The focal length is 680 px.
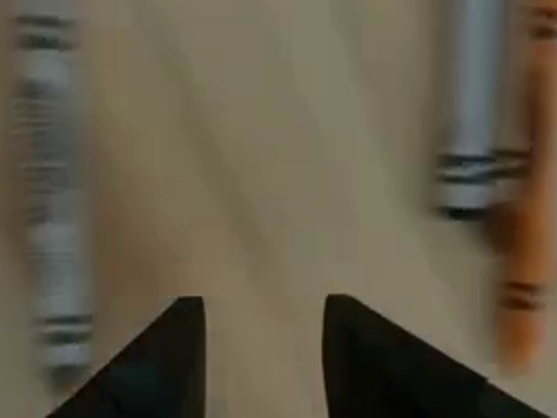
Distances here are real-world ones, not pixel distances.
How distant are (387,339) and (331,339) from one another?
1.3cm

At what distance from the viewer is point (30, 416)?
14.6 centimetres

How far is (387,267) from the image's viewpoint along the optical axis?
16.0 cm

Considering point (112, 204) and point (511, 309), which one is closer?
point (112, 204)

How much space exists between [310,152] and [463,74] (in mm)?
39

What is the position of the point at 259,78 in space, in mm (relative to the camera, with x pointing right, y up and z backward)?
(-4, 28, -146)

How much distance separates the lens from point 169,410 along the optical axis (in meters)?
0.067

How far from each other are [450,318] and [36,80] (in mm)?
108

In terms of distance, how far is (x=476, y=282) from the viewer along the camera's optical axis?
166 mm

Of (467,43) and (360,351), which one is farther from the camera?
(467,43)

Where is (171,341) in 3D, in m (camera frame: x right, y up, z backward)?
(-0.014, -0.017, -0.084)

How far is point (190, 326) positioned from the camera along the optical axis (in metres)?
0.091

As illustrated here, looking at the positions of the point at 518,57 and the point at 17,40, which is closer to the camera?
the point at 17,40

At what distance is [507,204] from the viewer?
0.524 feet

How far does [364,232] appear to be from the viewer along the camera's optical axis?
0.158 metres

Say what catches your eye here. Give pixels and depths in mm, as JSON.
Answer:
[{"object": "orange crayon", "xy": [539, 160], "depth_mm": 158}, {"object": "silvery grey crayon", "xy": [53, 171], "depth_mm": 139}]

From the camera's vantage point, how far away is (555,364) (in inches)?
6.91

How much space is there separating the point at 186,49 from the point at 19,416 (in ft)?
0.290
